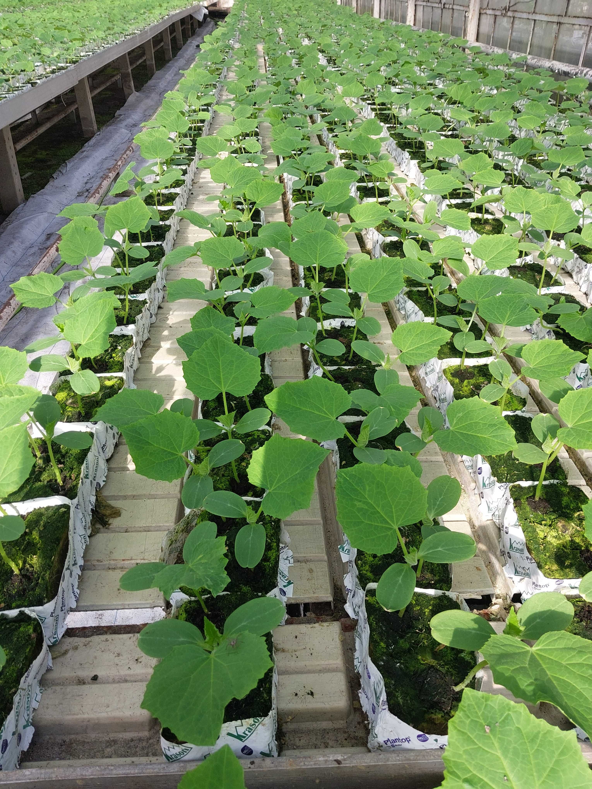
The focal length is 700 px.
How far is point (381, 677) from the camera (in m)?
0.609
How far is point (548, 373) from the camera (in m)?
0.777
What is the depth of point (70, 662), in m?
0.705
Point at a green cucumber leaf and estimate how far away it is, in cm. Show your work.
Position in the image: (204, 686)
Endpoints: (155, 717), (264, 641)
Span in pixels = sqrt((264 - 155)^2 + (717 - 641)^2) = 133 px
True span: about 10.0 cm
Depth = focal length * true span / span in pixels = 700 * 10.0 / 133 = 52.6 cm
